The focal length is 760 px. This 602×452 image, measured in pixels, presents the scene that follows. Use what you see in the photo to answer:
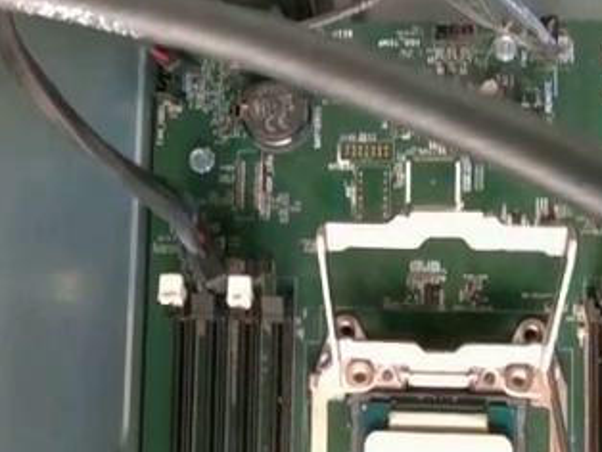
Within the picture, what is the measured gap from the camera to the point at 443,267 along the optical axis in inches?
9.02

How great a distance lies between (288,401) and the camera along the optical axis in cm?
23.1

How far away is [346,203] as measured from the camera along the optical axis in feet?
0.771

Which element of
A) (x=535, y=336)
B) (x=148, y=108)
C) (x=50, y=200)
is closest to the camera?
(x=50, y=200)

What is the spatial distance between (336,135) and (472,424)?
9.6 cm

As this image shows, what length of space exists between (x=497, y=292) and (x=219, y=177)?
0.306ft

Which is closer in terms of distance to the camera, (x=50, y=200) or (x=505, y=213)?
(x=50, y=200)

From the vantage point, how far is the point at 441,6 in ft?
0.804

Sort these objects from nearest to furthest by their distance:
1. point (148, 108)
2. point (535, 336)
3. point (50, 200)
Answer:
1. point (50, 200)
2. point (535, 336)
3. point (148, 108)

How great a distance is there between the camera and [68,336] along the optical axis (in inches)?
7.77

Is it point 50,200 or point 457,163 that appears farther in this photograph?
point 457,163

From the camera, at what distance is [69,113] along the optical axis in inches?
6.28

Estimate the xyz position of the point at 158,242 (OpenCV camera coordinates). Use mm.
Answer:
(-45, 5, 244)

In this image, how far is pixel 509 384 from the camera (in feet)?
0.712

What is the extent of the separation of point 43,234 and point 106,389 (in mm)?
60

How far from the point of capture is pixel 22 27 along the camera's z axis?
17.0 centimetres

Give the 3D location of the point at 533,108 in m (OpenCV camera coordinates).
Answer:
(0.071, -0.036, 0.226)

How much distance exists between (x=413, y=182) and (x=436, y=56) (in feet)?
0.132

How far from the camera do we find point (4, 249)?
16.6 cm

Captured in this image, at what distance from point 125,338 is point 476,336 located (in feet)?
0.347

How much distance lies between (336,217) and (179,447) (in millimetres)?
85

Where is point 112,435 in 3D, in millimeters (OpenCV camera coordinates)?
(-54, 61, 226)
